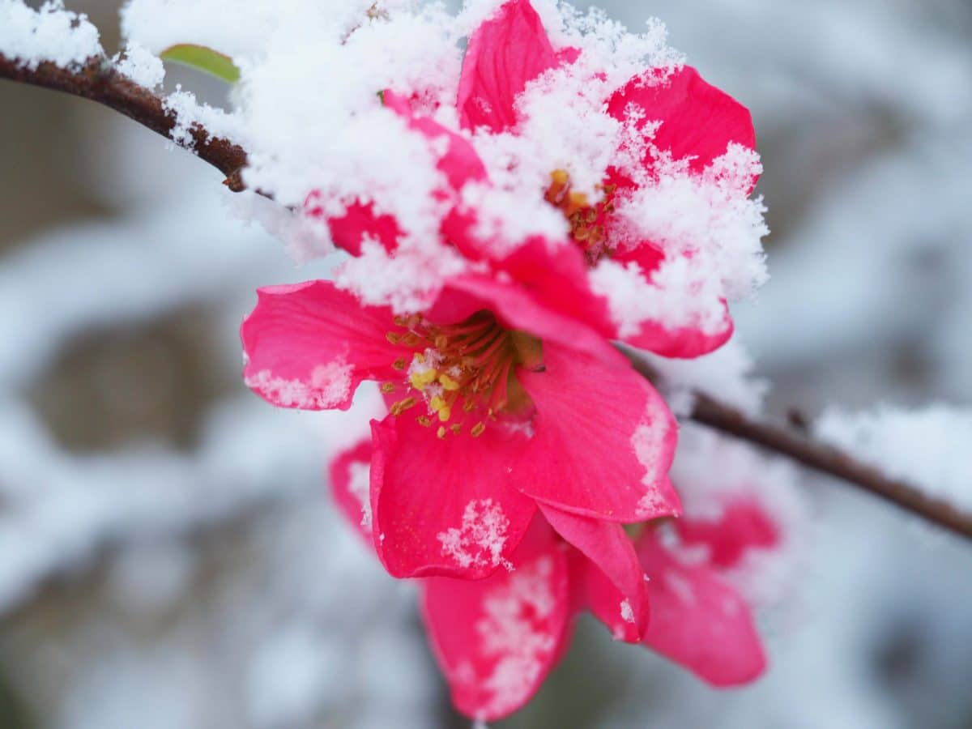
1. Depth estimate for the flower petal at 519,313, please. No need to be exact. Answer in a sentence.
In this image, the depth of the flower petal at 519,313 is roughly 10 cm.
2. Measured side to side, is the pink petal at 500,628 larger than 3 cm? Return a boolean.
false
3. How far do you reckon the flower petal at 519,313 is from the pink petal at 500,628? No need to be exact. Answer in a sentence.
The distance of the flower petal at 519,313 from the pink petal at 500,628 is about 6 cm.
